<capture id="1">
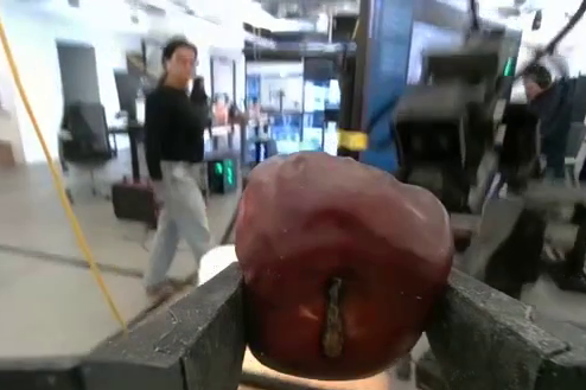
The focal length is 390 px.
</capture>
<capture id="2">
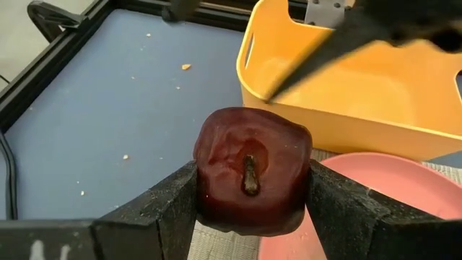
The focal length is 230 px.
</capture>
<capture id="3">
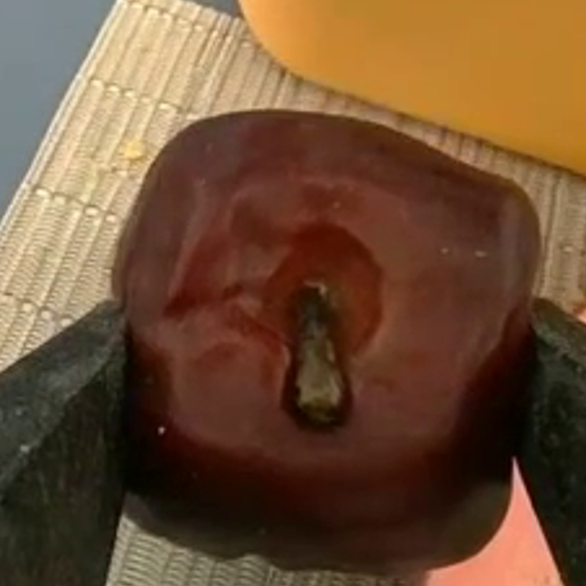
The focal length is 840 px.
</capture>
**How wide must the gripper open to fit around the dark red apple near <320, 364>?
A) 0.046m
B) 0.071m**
A

